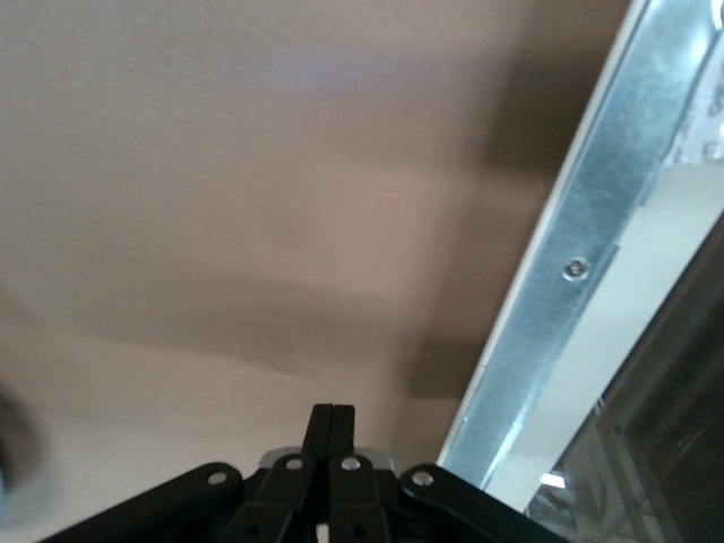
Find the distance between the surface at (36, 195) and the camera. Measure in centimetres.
Approximately 17.0 centimetres.

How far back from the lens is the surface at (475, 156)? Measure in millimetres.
Approximately 144 millimetres.

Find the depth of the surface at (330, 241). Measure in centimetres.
Approximately 16.6 centimetres.

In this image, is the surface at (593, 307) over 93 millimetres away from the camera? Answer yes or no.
Yes.

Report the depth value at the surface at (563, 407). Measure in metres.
Approximately 0.180 metres.

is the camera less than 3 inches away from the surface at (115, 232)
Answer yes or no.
No.

